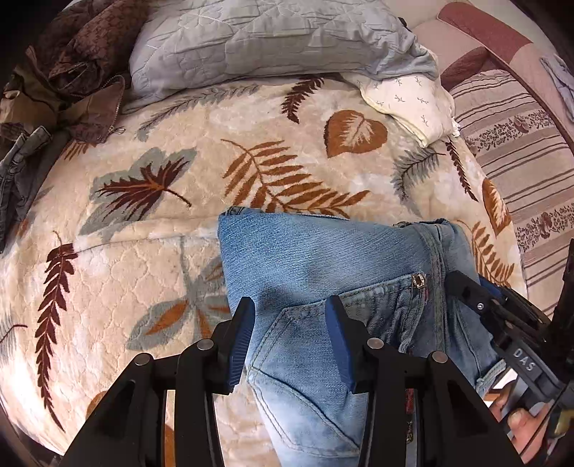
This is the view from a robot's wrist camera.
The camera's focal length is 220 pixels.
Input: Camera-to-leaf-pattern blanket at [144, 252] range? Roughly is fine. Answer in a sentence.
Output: The leaf-pattern blanket at [144, 252] has a depth from the camera of 177 millimeters.
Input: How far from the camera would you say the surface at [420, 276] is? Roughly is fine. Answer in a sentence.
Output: The range from the camera to the surface at [420, 276] is 129 millimeters.
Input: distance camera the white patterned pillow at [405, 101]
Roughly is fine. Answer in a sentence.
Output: The distance between the camera and the white patterned pillow at [405, 101] comes out to 323 millimeters.
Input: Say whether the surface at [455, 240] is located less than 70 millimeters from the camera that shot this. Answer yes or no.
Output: no
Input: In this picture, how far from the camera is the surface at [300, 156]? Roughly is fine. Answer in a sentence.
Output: Seen from the camera, the surface at [300, 156] lies at a depth of 264 millimeters.
